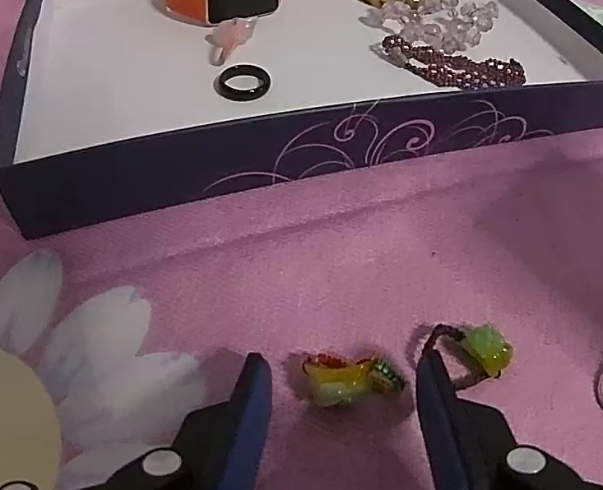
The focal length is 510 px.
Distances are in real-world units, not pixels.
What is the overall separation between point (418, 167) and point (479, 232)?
0.035 meters

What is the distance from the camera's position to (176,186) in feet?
0.523

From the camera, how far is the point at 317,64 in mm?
225

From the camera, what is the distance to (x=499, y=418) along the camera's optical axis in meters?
0.087

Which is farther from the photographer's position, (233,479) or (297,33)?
(297,33)

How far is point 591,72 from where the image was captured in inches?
9.70

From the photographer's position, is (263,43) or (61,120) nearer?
(61,120)

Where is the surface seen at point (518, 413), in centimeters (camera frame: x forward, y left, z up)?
(12.8, -6.0, -4.8)

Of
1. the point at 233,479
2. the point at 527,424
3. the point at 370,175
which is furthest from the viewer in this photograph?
the point at 370,175

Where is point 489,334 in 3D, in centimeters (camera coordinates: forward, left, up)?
(13.6, -5.3, -2.6)

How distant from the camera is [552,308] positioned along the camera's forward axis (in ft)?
0.493

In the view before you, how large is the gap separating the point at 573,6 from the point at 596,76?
48 mm

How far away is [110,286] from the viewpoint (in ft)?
0.476

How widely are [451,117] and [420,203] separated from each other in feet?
0.114

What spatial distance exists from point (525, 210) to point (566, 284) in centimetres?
3.4

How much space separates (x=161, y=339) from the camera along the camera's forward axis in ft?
0.447

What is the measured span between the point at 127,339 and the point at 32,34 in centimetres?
16.3

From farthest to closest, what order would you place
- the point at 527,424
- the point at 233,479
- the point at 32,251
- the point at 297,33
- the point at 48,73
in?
the point at 297,33 → the point at 48,73 → the point at 32,251 → the point at 527,424 → the point at 233,479

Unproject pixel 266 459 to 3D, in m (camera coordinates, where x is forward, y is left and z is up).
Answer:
(0.118, 0.009, -0.053)

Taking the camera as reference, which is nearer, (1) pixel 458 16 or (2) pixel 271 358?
(2) pixel 271 358

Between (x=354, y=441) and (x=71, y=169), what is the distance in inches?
4.37

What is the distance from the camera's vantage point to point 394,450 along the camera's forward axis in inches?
4.74

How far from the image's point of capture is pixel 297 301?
0.482 ft
